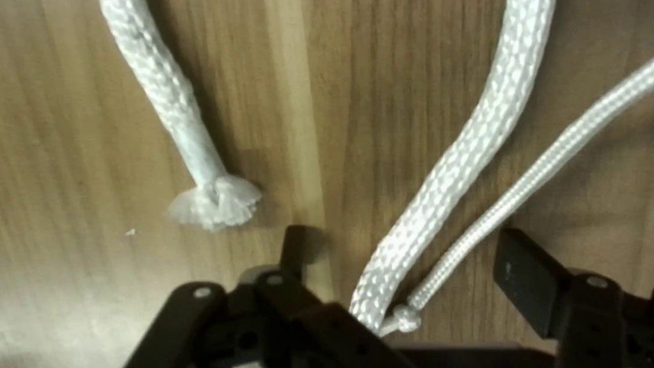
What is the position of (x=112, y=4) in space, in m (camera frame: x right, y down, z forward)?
(-0.066, -0.056, 0.134)

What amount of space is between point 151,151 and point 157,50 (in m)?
0.037

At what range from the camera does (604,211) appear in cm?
16.1

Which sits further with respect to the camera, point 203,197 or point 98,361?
point 98,361

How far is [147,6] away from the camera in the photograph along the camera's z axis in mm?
139

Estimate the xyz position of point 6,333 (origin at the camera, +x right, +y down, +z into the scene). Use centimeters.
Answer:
(-13.6, 6.4, 18.3)

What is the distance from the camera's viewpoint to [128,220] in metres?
0.166

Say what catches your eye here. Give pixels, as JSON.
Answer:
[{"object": "thick rope", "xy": [465, 155]}, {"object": "thin rope", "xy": [580, 130]}]

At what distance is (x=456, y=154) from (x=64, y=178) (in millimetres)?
143

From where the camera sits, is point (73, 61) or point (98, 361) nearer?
point (73, 61)

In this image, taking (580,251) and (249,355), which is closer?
(249,355)

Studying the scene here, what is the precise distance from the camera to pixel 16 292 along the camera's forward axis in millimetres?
177

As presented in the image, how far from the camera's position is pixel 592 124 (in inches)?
5.92

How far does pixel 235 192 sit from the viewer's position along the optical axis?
0.150 m

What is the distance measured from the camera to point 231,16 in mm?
144

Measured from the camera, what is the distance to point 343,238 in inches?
6.55

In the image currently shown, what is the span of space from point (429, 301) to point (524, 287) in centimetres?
4.3

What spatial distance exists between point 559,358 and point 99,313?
0.554ft
